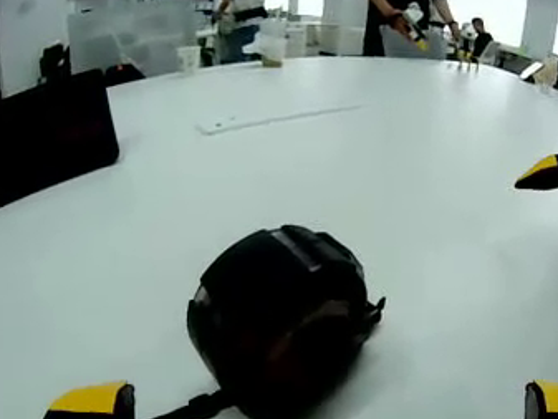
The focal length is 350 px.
the spot at (336,388) distance from viewpoint: 17 cm
the spot at (552,32) distance to camera: 352 cm
nearest pick (the spot at (396,134), the spot at (494,9)): the spot at (396,134)
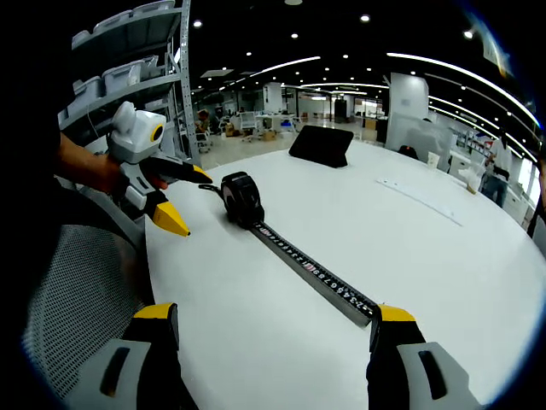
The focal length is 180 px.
the spot at (407,226) distance from viewpoint: 29 cm
the spot at (287,215) distance to camera: 34 cm
nearest pick (the spot at (330,232), the spot at (368,96)): the spot at (330,232)
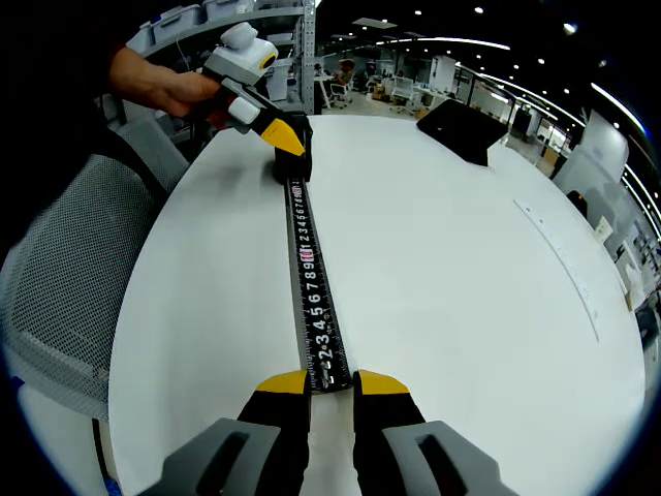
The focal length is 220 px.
the spot at (351,334) distance from viewpoint: 14 cm
the spot at (357,249) distance to camera: 19 cm
nearest pick (the spot at (407,377), the spot at (490,260)): the spot at (407,377)
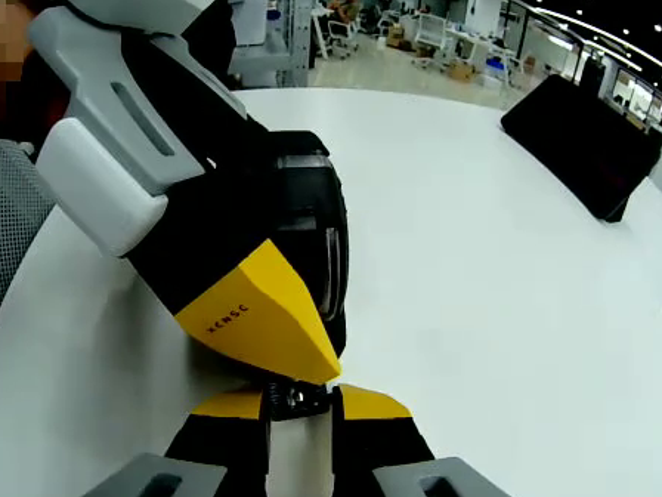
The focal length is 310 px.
the spot at (70,326) distance from viewpoint: 13 cm
the spot at (240,293) distance to camera: 7 cm
nearest pick (the spot at (342,266), the spot at (430,321)): the spot at (342,266)
